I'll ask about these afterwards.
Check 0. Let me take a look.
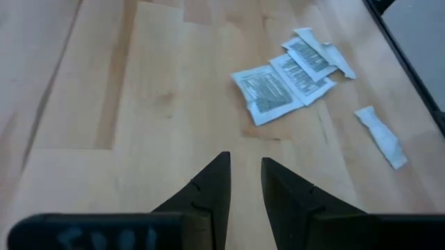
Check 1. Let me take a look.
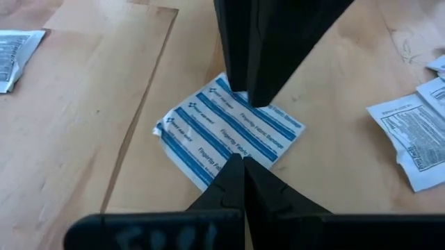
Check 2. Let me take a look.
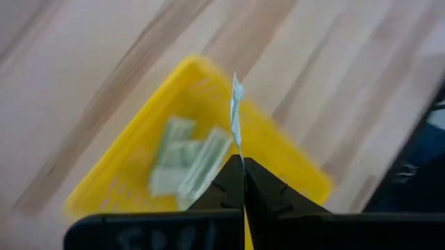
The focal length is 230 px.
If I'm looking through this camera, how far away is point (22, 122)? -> 149 mm.
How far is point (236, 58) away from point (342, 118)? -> 140 mm.
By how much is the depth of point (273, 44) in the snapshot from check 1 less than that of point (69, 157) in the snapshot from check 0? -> 46 mm.
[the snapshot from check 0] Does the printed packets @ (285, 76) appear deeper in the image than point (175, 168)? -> Yes.
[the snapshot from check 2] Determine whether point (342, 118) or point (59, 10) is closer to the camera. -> Point (59, 10).
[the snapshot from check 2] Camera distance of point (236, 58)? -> 194 mm.
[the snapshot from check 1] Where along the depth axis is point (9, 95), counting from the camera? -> 123 mm.
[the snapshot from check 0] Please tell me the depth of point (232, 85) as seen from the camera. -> 192 mm.
